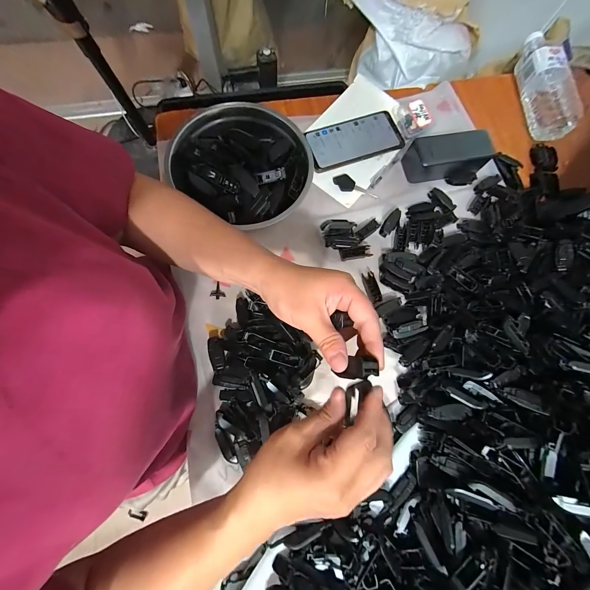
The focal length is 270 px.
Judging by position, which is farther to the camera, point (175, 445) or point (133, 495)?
point (133, 495)

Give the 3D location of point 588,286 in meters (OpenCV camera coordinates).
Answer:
(0.393, -0.012, 0.357)

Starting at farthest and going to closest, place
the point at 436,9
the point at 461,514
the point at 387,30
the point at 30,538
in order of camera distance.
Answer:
1. the point at 387,30
2. the point at 436,9
3. the point at 461,514
4. the point at 30,538

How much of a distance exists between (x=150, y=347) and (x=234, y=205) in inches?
9.20

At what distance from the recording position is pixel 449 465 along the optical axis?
0.320m

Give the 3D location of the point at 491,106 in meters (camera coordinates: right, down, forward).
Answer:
(0.373, -0.359, 0.502)

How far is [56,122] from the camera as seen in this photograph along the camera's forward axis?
21.4 cm

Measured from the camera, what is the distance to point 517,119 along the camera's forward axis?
0.517m

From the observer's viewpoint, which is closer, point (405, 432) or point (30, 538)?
point (30, 538)

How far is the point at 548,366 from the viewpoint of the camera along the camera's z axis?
330mm

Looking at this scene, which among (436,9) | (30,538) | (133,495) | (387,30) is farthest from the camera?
(387,30)

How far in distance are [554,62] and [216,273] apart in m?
0.663

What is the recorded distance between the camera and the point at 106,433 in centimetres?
18.4

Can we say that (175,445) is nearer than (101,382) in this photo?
No

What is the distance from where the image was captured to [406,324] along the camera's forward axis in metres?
0.370

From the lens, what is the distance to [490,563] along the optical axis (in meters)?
0.274

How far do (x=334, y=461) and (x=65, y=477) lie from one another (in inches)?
6.44

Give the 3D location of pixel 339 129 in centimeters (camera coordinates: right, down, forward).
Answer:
(7.6, -28.2, 45.2)

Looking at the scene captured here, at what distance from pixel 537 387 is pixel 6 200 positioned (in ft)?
1.679

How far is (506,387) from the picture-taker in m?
0.328

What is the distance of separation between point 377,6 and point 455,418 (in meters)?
1.125

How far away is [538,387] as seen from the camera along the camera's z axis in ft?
1.046

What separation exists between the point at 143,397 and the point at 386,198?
1.412 feet
